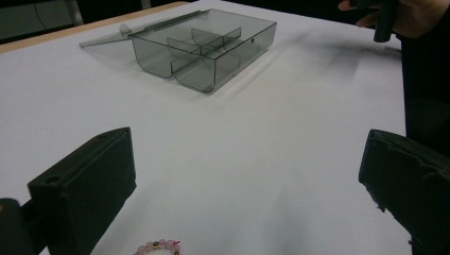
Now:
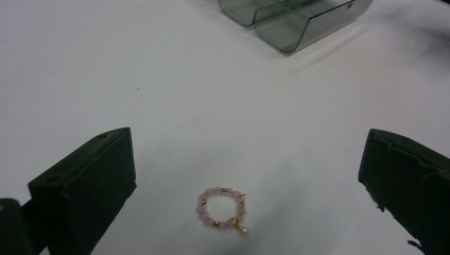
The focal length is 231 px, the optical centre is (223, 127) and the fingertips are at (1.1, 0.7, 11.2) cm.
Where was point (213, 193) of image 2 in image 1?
[145, 251]
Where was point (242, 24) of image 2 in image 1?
[164, 77]
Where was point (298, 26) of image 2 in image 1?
[211, 66]
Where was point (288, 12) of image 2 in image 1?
[202, 58]
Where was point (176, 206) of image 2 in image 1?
out of view
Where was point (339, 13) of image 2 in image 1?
[245, 48]
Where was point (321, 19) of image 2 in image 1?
[228, 57]
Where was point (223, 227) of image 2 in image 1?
out of view
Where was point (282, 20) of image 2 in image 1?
[201, 65]
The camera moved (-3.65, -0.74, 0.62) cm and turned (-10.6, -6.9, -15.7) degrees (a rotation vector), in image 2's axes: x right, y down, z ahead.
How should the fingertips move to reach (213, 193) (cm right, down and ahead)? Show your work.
In image 1: (145, 251)
Lens distortion: small
With the camera's turn undone = (145, 251) rotated by (10.6, 6.9, 15.7) degrees = (157, 179)
Parallax in x = 157 - 213 = -56 px
Pixels from centre = 157 - 223 = -66 px
Depth = (focal length * move right - pixels from centre * move ahead) / parallax = (231 * (-3.65) - (-66) * 0.62) / (-56) = (-843.15 - (-40.92)) / (-56) = -802.23 / (-56) = 14.3 cm
Right of the camera = (x - centre x) * depth / focal length = (213 - 223) * 14.3 / 231 = -0.6 cm
Down from the camera = (y - centre y) * depth / focal length = (193 - 127) * 14.3 / 231 = 4.1 cm
From the fingertips = (right, down, depth) - fingertips = (-0.6, 4.1, 14.3) - (1.1, 0.7, 11.2) = (-1.7, 3.4, 3.1) cm
Between the fingers? no
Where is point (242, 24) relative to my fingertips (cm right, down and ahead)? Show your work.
In image 1: (164, 77)
Lens distortion: small
With the camera's turn undone = (164, 77) rotated by (10.6, 6.9, 15.7) degrees = (212, 21)
Parallax in x = 212 - 242 = -30 px
Pixels from centre = 212 - 223 = -11 px
Depth = (focal length * move right - pixels from centre * move ahead) / parallax = (231 * (-3.65) - (-11) * 0.62) / (-30) = (-843.15 - (-6.82)) / (-30) = -836.33 / (-30) = 27.9 cm
Right of the camera = (x - centre x) * depth / focal length = (242 - 223) * 27.9 / 231 = 2.3 cm
Down from the camera = (y - centre y) * depth / focal length = (24 - 127) * 27.9 / 231 = -12.4 cm
From the fingertips = (right, down, depth) - fingertips = (2.3, -12.4, 27.9) - (1.1, 0.7, 11.2) = (1.2, -13.1, 16.7) cm
Between the fingers? no
